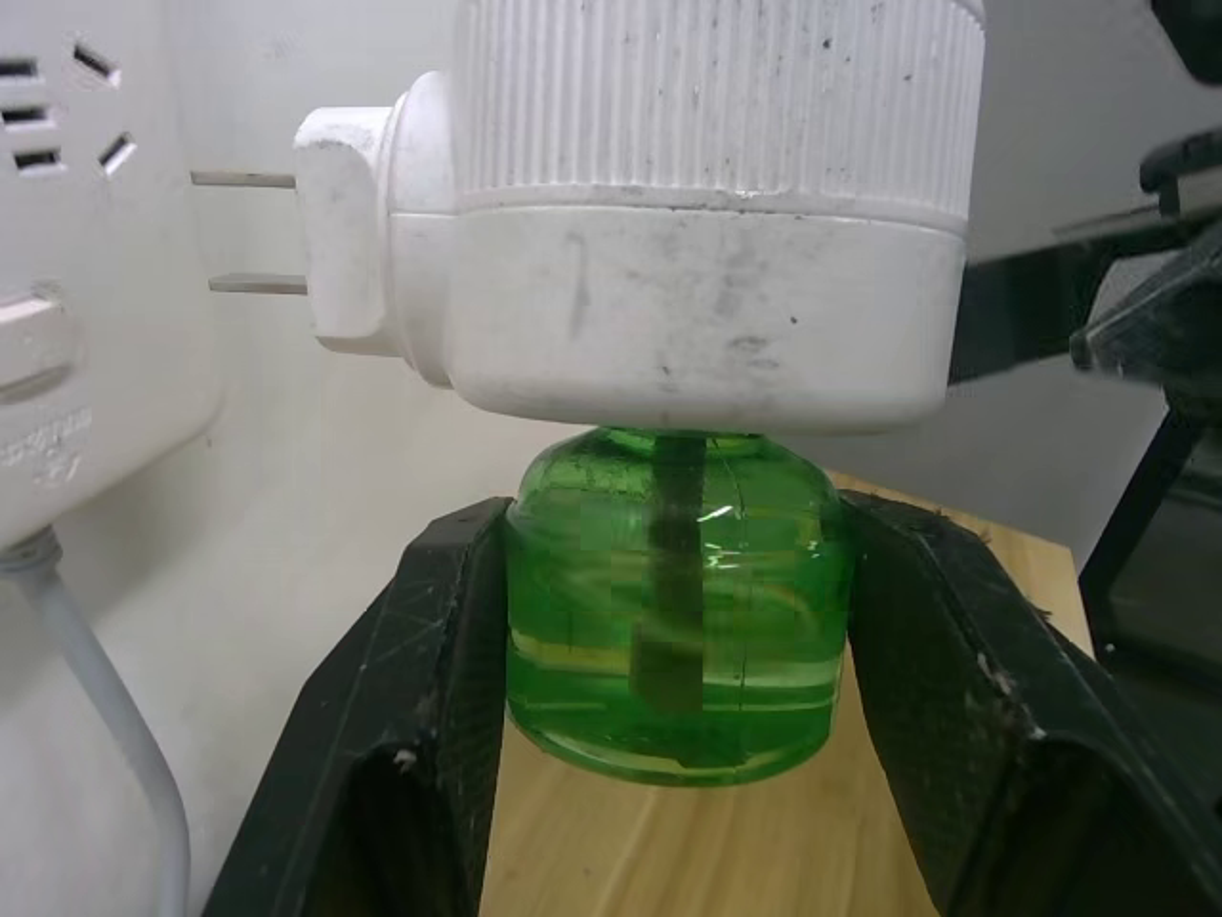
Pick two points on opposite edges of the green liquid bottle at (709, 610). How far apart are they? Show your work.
Actual size ≈ 3.8 cm
Endpoints: (506, 599), (849, 618)
Apparent size = √((849 - 506)² + (618 - 599)²) = 344 px
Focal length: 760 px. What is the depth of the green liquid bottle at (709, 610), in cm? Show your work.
Distance = focal length · actual size / apparent size = 760 · 3.8 / 344 = 8.4 cm
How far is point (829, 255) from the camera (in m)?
0.062
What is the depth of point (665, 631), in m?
0.079
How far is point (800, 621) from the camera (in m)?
0.080
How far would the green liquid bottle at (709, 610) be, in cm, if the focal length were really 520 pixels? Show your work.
Distance = focal length · actual size / apparent size = 520 · 3.8 / 344 = 5.7 cm
